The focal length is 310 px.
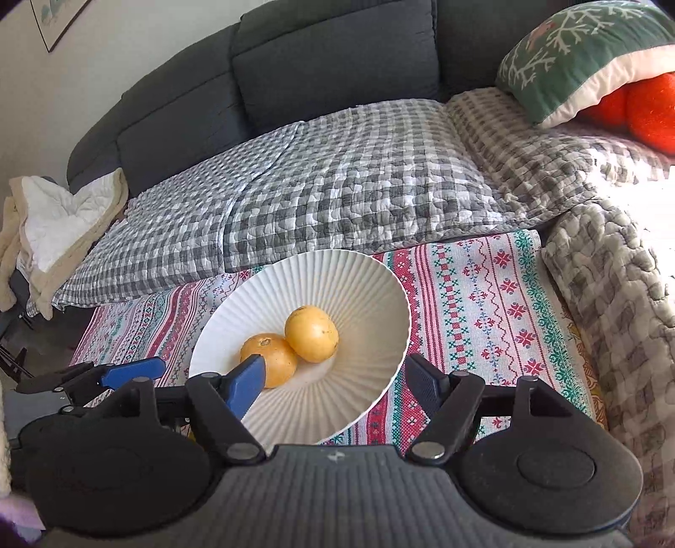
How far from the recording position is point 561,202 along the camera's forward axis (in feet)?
0.785

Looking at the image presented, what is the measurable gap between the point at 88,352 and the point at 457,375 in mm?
626

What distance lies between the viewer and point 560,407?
0.211ft

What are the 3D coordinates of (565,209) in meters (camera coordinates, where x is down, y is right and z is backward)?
(-0.074, 0.222, -0.236)

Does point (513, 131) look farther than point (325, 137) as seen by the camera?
No

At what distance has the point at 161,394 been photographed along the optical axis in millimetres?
81

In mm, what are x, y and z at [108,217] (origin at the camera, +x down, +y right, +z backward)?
(-258, -840, -924)

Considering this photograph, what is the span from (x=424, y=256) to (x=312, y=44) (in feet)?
2.227

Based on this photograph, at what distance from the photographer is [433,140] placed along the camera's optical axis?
43.2 centimetres

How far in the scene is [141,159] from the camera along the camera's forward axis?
90.8cm

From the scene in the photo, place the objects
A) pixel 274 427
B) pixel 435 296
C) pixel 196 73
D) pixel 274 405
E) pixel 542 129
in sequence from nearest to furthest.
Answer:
pixel 274 427, pixel 274 405, pixel 435 296, pixel 542 129, pixel 196 73

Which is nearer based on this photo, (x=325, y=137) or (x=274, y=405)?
(x=274, y=405)

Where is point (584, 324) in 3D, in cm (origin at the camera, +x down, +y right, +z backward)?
(3.2, 20.7, -19.8)

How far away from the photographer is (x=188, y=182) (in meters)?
0.718

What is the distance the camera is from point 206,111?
2.628ft

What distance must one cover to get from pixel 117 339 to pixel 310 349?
0.395 metres

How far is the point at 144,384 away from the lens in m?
0.079

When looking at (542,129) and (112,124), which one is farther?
(112,124)

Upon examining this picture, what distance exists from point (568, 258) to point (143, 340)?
1.745 ft

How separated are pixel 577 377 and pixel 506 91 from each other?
1.952 ft

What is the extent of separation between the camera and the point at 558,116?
0.872 feet

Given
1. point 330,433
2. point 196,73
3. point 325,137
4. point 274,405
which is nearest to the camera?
point 330,433

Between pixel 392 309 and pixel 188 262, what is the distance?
1.093 feet
